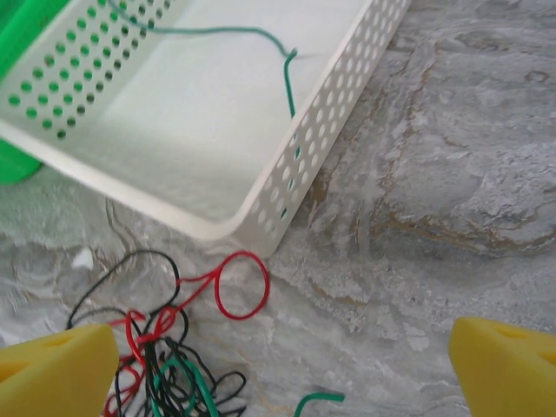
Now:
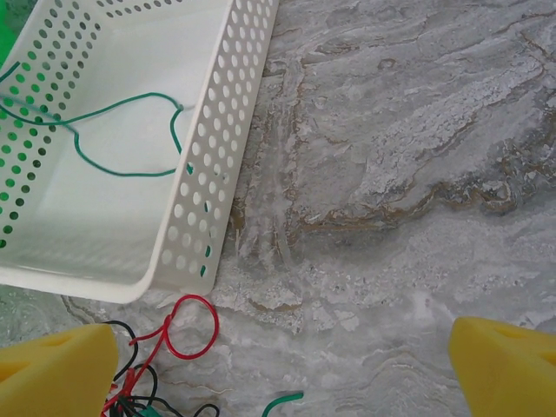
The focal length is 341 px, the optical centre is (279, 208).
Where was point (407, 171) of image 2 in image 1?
[529, 201]
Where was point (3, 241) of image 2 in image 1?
[63, 132]
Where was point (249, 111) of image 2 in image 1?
[365, 81]
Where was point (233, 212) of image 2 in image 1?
[315, 181]
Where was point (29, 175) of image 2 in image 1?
[107, 74]
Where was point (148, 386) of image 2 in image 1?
[175, 329]
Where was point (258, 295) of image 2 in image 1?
[320, 278]
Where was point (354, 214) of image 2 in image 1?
[454, 228]
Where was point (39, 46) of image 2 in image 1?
out of view
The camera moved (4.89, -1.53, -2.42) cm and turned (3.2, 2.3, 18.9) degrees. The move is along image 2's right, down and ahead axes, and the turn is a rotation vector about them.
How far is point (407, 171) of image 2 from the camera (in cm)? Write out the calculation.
In image 1: (529, 201)
Lens distortion: small
With the camera's turn undone = (529, 201) rotated by (-3.2, -2.3, -18.9) degrees = (495, 144)
Disparity in x = 495 - 407 = 88 px
Pixels from centre = 495 - 279 = 216 px
Depth = (focal length * move right - pixels from centre * move ahead) / disparity = (341 * 4.89 - 216 * (-2.42)) / 88 = (1667.49 - (-522.72)) / 88 = 2190.21 / 88 = 24.9 cm
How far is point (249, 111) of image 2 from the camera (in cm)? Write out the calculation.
In image 1: (365, 81)
Lens distortion: small
With the camera's turn undone = (365, 81) rotated by (-3.2, -2.3, -18.9) degrees = (308, 85)
Disparity in x = 308 - 249 = 59 px
Pixels from centre = 308 - 279 = 29 px
Depth = (focal length * move right - pixels from centre * move ahead) / disparity = (341 * 4.89 - 29 * (-2.42)) / 59 = (1667.49 - (-70.18)) / 59 = 1737.67 / 59 = 29.5 cm
